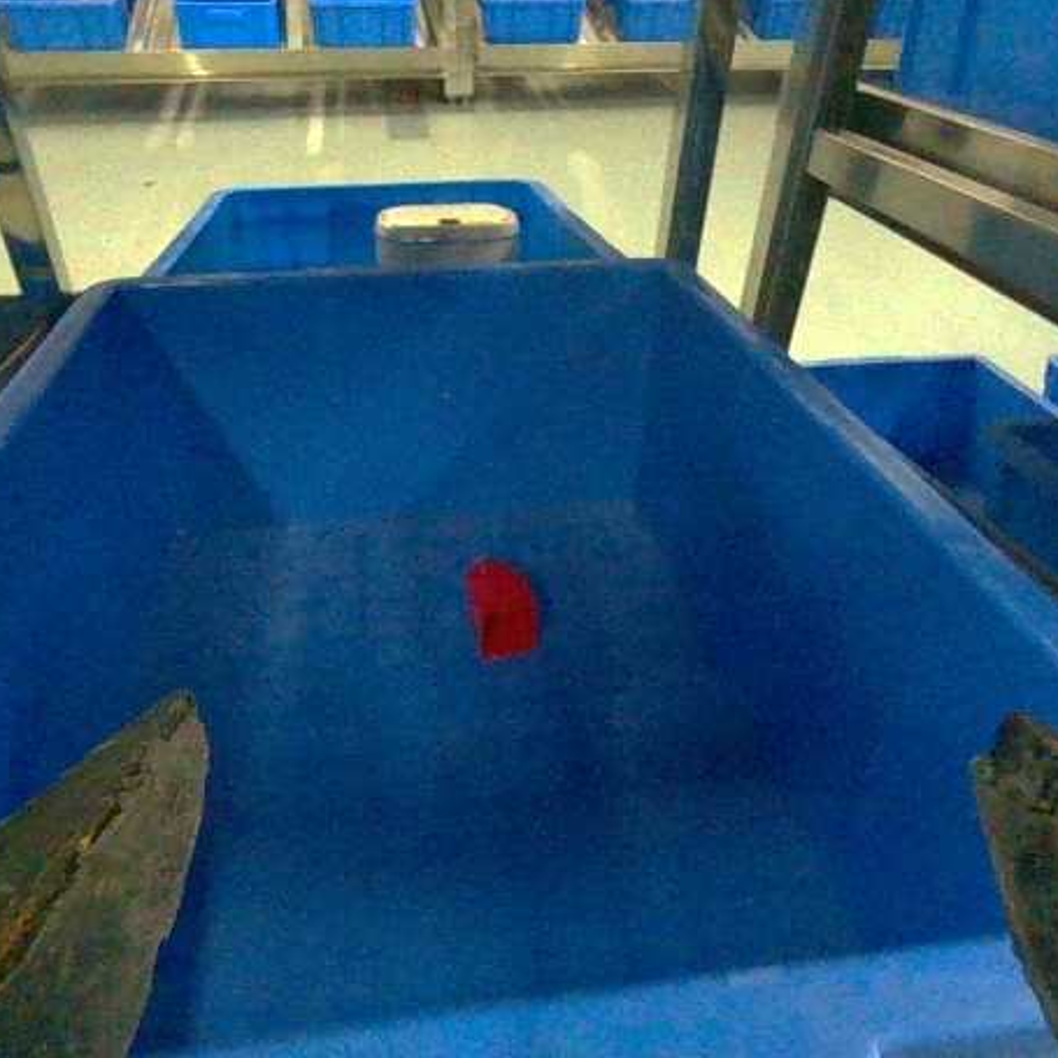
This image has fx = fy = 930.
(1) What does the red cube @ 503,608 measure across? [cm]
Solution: 4.0 centimeters
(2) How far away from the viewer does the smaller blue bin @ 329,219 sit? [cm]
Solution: 97.0 centimeters
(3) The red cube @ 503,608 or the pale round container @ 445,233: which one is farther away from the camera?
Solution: the pale round container
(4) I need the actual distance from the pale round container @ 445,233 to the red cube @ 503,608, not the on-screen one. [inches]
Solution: 18.1 inches
